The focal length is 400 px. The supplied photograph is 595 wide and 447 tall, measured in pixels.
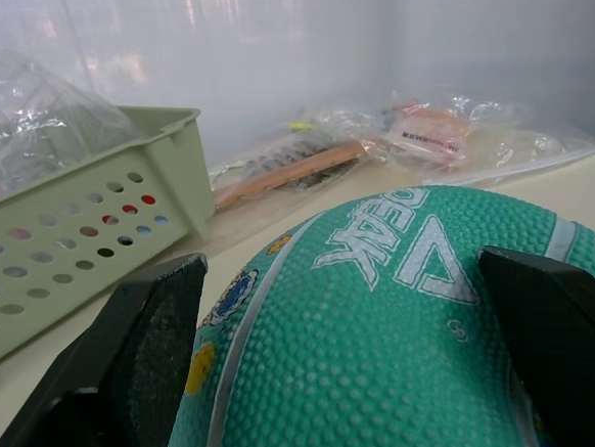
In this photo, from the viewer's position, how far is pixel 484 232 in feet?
0.353

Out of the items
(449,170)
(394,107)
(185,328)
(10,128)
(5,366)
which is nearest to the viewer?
(185,328)

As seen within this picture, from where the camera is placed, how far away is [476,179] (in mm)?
453

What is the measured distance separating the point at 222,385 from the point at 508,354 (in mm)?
62

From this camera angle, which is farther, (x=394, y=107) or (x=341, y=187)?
(x=394, y=107)

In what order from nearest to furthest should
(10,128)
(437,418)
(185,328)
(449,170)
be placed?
1. (437,418)
2. (185,328)
3. (10,128)
4. (449,170)

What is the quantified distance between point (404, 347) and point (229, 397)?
1.47 inches

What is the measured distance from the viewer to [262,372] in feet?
0.263

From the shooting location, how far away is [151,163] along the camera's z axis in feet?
1.029

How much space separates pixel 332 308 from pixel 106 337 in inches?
1.69

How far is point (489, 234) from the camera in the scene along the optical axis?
10.7 cm

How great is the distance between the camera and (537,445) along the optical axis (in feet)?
0.241

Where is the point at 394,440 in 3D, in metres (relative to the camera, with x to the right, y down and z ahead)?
(0.016, 0.035, 0.065)

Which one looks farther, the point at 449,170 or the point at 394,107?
the point at 394,107

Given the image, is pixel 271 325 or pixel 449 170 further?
pixel 449 170

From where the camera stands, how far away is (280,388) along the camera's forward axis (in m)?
0.076

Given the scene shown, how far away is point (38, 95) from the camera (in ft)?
1.183

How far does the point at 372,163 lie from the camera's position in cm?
53.7

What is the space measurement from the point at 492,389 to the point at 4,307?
0.283 metres

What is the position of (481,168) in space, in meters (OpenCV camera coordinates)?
(0.219, -0.066, 0.477)

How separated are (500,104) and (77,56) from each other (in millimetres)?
580

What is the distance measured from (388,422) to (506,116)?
0.610 meters

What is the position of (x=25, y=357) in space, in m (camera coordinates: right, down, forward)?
(-0.187, 0.092, 0.277)
